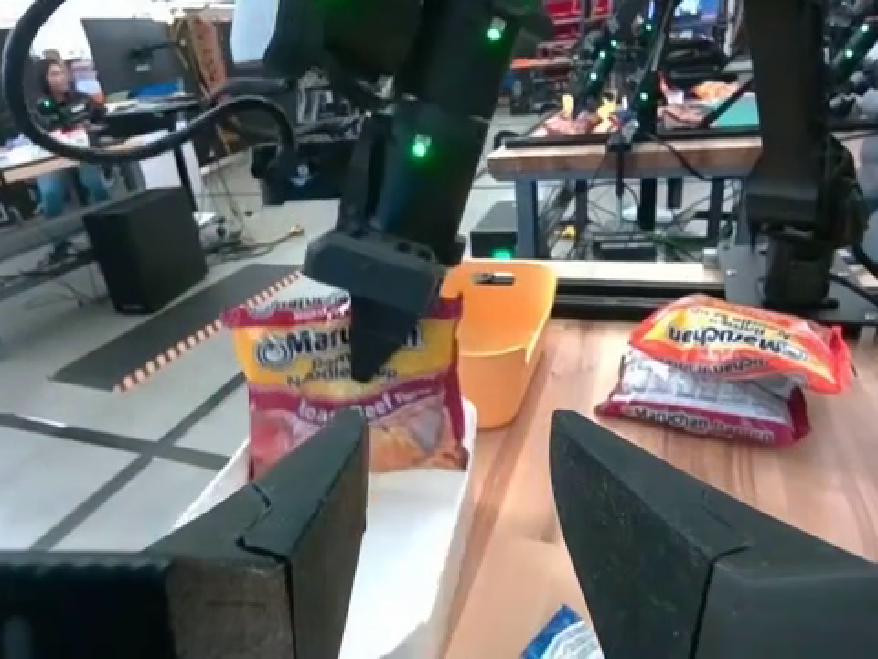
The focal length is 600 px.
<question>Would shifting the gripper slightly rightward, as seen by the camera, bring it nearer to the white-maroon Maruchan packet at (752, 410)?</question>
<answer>yes</answer>
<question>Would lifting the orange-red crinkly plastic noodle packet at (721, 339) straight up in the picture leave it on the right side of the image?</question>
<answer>yes</answer>
